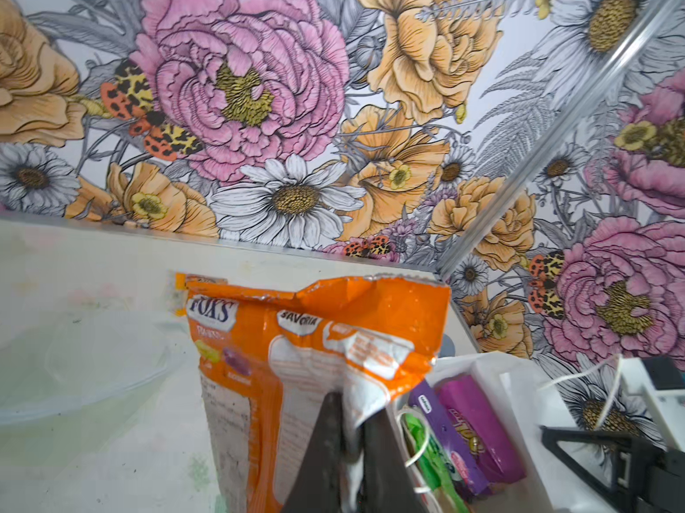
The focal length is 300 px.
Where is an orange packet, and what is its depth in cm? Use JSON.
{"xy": [350, 336], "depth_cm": 8.0}
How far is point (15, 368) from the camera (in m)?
0.37
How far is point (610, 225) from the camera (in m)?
0.65
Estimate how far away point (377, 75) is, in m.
0.56
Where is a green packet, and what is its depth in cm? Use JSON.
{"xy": [429, 464], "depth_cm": 33.3}
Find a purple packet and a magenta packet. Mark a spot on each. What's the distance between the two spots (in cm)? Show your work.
Purple packet: at (465, 472), depth: about 34.5 cm
Magenta packet: at (474, 418), depth: about 38.2 cm
Offset in the image plane: about 4.5 cm
Depth offset = 38.2 - 34.5 = 3.7 cm
Distance = sqrt(offset in the image plane^2 + depth offset^2) = sqrt(4.5^2 + 3.7^2) = 5.8 cm
